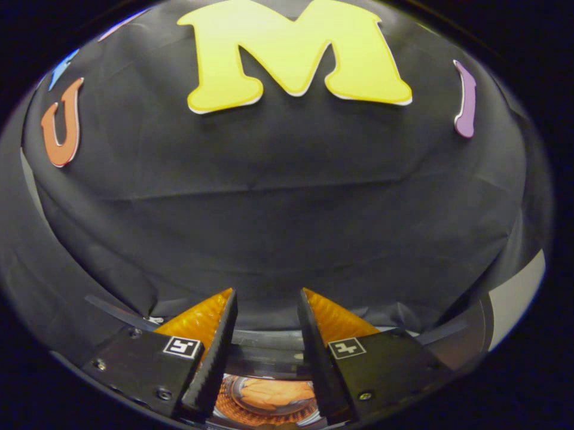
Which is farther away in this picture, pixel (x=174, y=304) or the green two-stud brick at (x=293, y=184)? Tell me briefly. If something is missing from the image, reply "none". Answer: none
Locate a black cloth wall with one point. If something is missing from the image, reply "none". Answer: (x=267, y=209)
